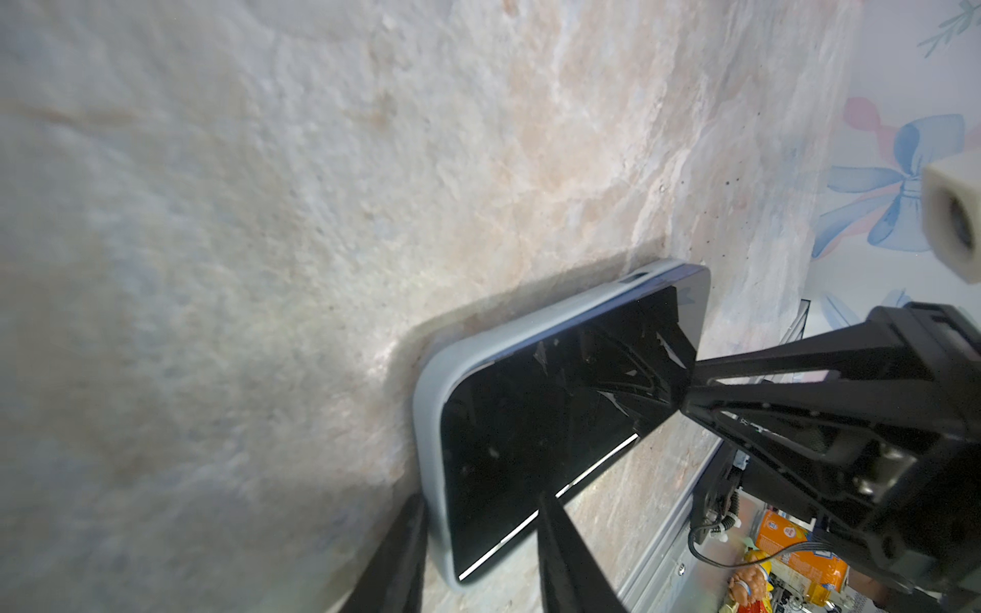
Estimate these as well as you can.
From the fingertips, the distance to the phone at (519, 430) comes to 2.3 centimeters.
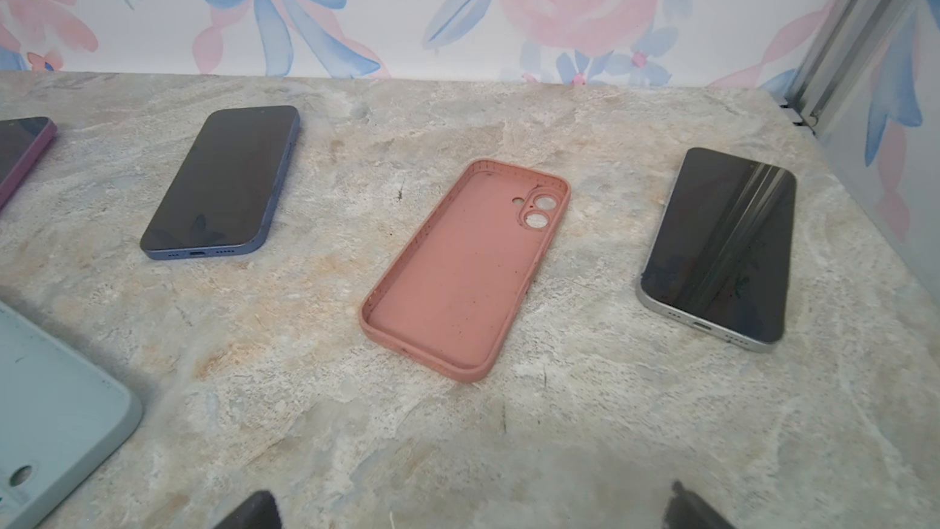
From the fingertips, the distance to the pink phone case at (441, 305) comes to 13.3 centimeters.
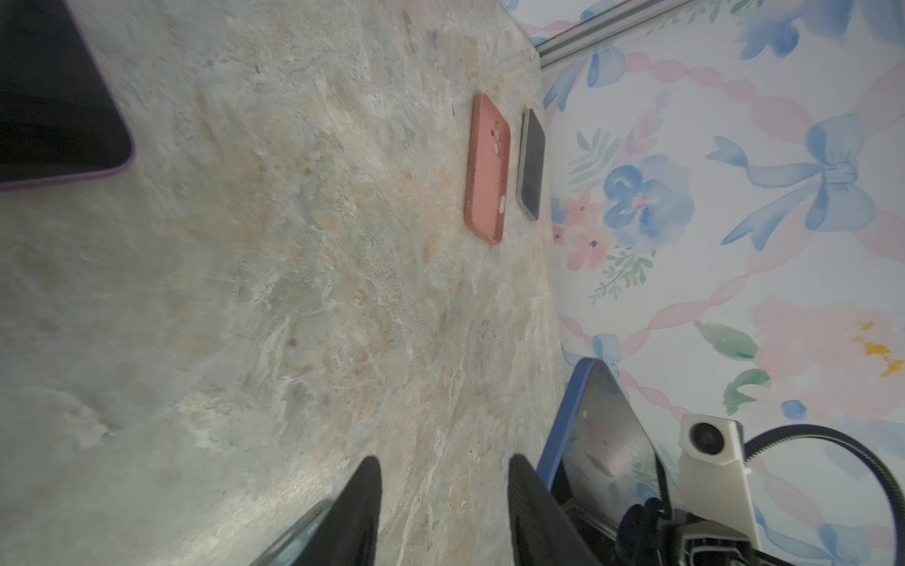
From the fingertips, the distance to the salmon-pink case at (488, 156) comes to 34.1 centimeters.
